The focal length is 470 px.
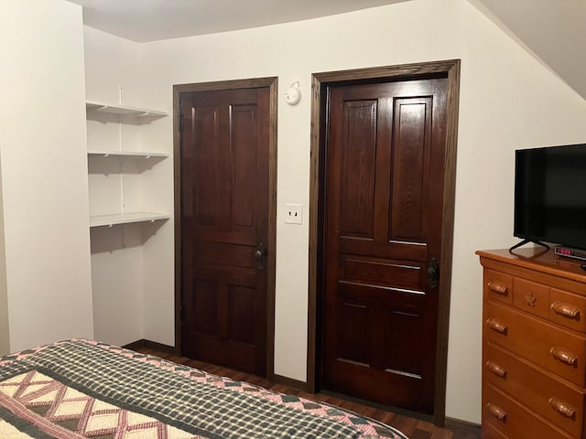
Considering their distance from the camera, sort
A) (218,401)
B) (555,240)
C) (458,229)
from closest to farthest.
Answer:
(218,401) < (555,240) < (458,229)

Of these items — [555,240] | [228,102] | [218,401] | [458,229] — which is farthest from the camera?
[228,102]

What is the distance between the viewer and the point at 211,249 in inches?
142

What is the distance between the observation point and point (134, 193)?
379 centimetres

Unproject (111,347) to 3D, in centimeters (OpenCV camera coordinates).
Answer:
(-78, 55, 204)

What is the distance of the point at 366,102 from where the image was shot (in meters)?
2.99

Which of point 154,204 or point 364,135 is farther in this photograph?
point 154,204

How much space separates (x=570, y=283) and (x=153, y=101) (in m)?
3.11

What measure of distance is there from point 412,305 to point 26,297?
2277 millimetres

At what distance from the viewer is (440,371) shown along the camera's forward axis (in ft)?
9.14

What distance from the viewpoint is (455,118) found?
265 cm

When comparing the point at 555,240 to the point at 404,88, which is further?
the point at 404,88

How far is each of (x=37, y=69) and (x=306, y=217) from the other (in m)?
1.81

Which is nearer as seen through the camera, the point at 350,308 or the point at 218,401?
the point at 218,401

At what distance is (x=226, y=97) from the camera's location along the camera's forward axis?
135 inches

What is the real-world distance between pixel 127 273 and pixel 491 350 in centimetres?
275

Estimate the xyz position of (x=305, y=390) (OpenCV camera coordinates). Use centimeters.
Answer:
(8, 117, 324)

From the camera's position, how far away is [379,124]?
2955 mm

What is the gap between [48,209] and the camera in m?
2.78

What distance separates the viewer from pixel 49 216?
2.79 meters

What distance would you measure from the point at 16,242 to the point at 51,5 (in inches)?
54.1

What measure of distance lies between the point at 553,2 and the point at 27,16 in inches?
102

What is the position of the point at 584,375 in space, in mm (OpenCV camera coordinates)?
(1081, 579, 1757)
